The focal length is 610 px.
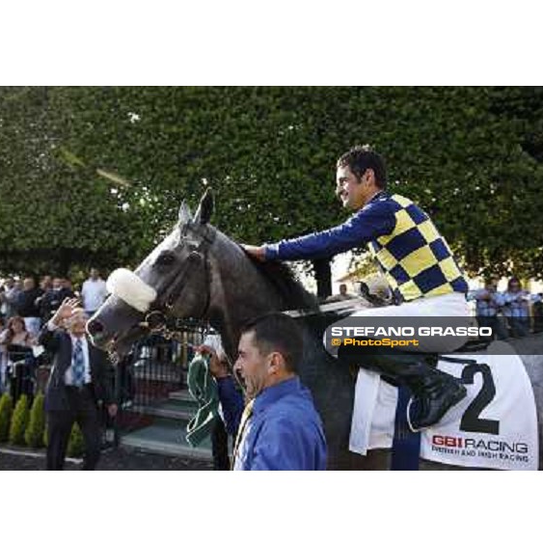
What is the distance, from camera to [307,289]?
2.91 metres

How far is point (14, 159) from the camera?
473 centimetres

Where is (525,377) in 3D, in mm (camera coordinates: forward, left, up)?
(2759, -1148, -480)

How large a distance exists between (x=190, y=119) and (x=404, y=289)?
2.98 metres

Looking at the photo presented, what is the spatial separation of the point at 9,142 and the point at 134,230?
116 centimetres

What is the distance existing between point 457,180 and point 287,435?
3905 millimetres

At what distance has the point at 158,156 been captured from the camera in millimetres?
5292

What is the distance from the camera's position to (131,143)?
17.7 ft

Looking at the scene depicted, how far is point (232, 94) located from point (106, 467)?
312 centimetres

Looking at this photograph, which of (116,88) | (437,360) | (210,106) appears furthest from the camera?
(210,106)

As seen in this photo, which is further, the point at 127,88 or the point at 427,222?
the point at 127,88

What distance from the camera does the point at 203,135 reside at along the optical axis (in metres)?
5.37

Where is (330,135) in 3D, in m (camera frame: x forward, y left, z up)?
(4.86, -0.47, 1.08)

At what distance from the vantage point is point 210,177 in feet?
16.5

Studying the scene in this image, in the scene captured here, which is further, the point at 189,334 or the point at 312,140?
the point at 312,140

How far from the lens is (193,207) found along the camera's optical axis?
5050 mm

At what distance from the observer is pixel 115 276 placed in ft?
8.65

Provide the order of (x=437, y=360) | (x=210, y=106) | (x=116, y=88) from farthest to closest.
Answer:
1. (x=210, y=106)
2. (x=116, y=88)
3. (x=437, y=360)

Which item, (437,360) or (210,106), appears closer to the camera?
(437,360)

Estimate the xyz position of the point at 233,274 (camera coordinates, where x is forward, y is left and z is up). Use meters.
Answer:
(2.71, 0.17, -0.01)

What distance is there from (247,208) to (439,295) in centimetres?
232

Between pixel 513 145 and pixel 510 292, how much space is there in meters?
1.36

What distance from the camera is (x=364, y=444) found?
263 centimetres
